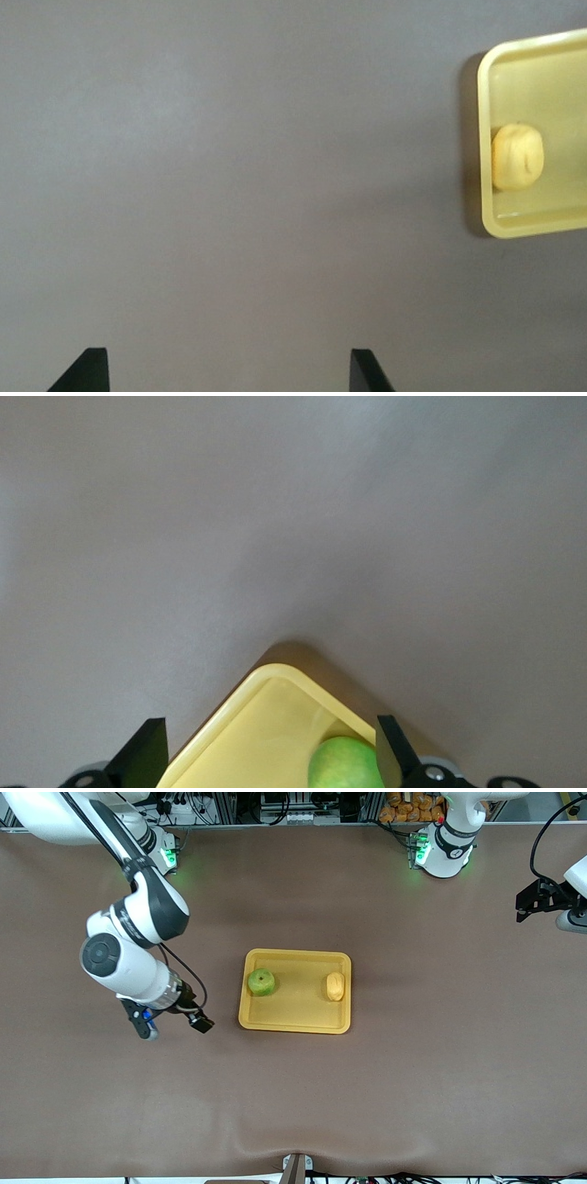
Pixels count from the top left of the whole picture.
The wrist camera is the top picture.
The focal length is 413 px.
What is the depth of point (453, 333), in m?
0.64
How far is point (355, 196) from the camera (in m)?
0.60
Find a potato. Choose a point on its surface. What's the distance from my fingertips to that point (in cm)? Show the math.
Where the fingertips would meet: at (229, 375), depth ≈ 16.4 cm
Potato: at (518, 157), depth ≈ 53.5 cm
Ahead = object depth - fingertip depth = 53.5 - 16.4 = 37.1 cm
Right of the fingertips ≈ 35.5 cm
Down from the fingertips ≈ -14.4 cm
Total distance = √(ahead² + right² + down²) = √(37.1² + 35.5² + (-14.4)²) = 53.3 cm
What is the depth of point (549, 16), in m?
0.53
